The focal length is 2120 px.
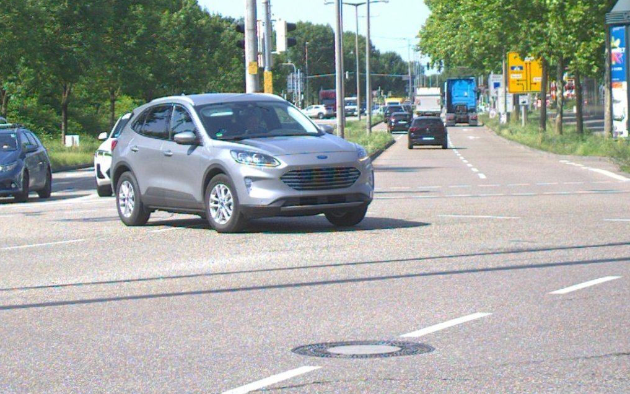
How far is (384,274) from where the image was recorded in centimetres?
1851

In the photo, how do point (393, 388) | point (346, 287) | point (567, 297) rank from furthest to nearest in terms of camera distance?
1. point (346, 287)
2. point (567, 297)
3. point (393, 388)

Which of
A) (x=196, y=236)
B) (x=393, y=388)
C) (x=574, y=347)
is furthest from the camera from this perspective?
(x=196, y=236)

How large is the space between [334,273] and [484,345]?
564 cm

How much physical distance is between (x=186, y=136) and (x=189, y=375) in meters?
14.1

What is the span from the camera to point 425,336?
45.0ft

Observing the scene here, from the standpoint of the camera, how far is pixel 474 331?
14168mm

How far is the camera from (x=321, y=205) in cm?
2499

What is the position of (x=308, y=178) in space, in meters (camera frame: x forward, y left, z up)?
(24.94, 0.08, 0.22)

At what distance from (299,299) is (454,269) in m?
2.84

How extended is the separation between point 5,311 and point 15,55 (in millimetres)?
56544

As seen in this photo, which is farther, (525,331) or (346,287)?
(346,287)

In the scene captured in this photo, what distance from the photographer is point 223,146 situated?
25536 millimetres

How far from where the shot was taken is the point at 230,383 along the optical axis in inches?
460

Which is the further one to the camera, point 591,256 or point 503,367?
point 591,256

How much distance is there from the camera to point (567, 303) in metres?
15.7

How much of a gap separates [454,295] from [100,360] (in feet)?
14.7

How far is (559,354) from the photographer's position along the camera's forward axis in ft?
42.1

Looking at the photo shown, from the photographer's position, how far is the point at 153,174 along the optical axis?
27.1m

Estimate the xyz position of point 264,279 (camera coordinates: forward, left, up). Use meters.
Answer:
(18.37, 0.44, -0.71)

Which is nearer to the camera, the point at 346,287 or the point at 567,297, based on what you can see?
the point at 567,297

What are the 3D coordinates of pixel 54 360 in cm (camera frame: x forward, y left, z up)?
(1297, 159, -100)

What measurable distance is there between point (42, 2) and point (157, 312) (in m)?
57.7
